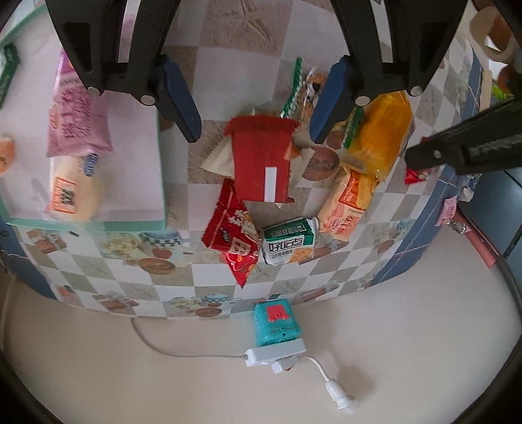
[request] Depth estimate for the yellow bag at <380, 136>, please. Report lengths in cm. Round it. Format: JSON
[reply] {"estimate_cm": 15}
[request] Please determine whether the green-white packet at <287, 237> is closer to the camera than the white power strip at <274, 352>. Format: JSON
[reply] {"estimate": true}
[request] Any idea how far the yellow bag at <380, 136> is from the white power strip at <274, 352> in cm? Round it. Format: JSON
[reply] {"estimate_cm": 37}
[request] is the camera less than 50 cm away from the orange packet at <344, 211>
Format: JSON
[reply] {"estimate": true}
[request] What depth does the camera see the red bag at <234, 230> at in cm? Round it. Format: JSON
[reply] {"estimate_cm": 17}
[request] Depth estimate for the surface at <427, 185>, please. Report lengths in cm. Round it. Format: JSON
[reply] {"estimate_cm": 29}
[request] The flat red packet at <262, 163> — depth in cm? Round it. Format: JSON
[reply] {"estimate_cm": 14}
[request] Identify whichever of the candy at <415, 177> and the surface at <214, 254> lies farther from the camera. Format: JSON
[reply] {"estimate": "surface at <214, 254>"}
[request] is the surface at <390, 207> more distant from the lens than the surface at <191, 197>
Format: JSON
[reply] {"estimate": true}
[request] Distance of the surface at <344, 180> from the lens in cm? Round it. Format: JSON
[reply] {"estimate_cm": 20}
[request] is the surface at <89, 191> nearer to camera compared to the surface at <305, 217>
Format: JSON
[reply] {"estimate": true}
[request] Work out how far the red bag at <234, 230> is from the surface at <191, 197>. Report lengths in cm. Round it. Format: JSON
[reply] {"estimate_cm": 6}
